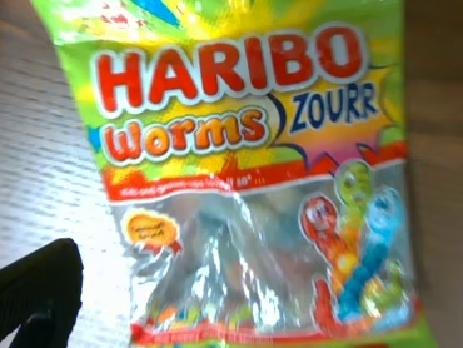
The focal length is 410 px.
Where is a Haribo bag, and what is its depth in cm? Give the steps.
Position in the image: (232, 61)
Edge pixels: (103, 179), (405, 147)
Apparent size = sqrt((405 - 103)^2 + (179 - 147)^2) = 304 px
Real size: about 12.7 cm
Depth = focal length * real size / apparent size = 410 * 12.7 / 304 = 17.1 cm
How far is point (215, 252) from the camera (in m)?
0.17
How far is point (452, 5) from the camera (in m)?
0.17
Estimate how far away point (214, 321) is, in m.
0.17
